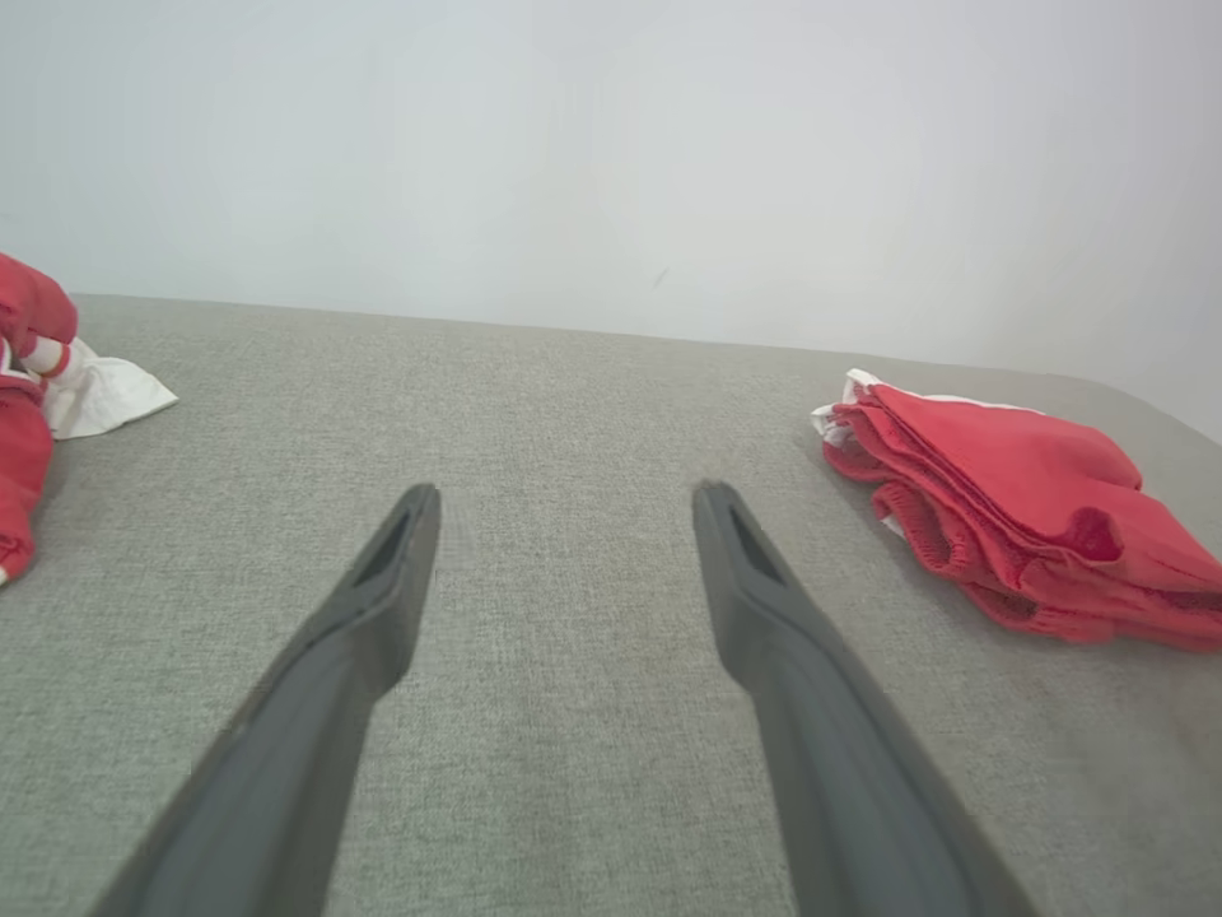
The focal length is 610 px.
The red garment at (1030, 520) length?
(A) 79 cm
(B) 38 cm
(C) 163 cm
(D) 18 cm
(D) 18 cm
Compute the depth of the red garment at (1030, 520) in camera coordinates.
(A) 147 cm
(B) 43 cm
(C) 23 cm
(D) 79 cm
(C) 23 cm
